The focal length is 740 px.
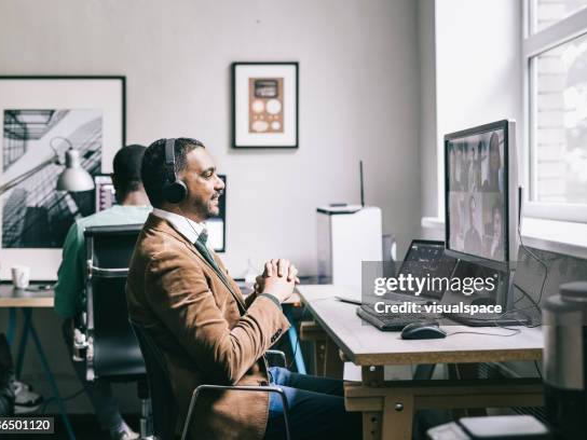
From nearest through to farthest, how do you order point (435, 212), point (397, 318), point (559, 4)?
point (397, 318) < point (559, 4) < point (435, 212)

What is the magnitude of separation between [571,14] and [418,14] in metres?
1.14

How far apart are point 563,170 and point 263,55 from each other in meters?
1.63

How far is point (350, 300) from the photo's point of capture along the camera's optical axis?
2.51 meters

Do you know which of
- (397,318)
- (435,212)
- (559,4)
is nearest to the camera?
(397,318)

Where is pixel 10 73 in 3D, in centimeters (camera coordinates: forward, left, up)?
(377, 144, 74)

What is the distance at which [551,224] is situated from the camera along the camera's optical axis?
268 centimetres

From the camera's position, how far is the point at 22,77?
3743 millimetres

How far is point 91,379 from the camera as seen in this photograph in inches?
104

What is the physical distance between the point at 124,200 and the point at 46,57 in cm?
123

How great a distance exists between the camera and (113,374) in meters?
2.62

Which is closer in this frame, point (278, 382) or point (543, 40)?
point (278, 382)

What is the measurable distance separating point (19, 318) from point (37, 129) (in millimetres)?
968

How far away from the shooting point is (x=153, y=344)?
1.76 m

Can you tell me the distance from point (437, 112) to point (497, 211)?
1556 mm

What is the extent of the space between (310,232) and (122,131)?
1.08 metres

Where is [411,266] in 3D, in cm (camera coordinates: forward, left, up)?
(268, -43, -17)

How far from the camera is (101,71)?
149 inches

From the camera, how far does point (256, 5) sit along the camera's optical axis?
3.78 meters

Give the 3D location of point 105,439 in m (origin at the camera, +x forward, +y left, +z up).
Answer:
(3.51, 0.89, -1.04)

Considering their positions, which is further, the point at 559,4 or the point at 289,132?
the point at 289,132

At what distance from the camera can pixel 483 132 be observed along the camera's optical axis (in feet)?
6.68

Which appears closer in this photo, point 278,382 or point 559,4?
point 278,382
